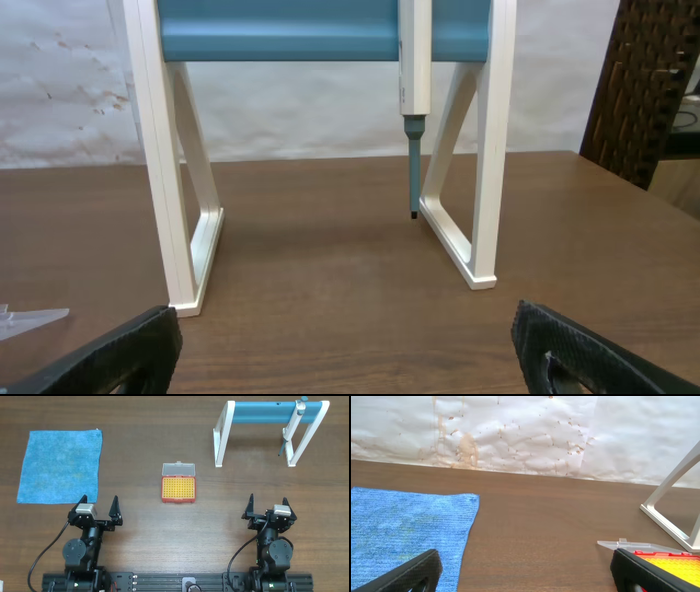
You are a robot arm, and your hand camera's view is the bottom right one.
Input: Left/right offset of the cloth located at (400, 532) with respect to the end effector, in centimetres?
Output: 23.0 centimetres to the left
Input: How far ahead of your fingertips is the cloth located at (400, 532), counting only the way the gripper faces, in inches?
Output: 6.6 inches
